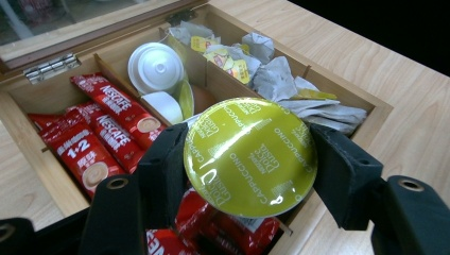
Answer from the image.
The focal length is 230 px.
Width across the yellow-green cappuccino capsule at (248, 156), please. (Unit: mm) 47 mm
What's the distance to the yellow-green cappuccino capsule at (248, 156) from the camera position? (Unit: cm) 7.8 cm
